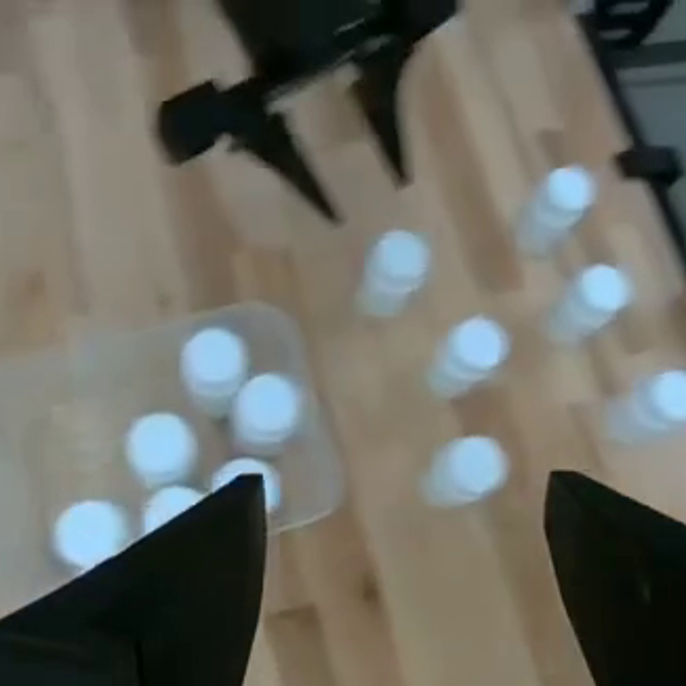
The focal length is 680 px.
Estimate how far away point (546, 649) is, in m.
0.463
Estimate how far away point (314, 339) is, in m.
0.506
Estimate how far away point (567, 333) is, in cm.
51.1
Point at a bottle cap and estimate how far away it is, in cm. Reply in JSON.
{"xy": [91, 527], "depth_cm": 37.5}
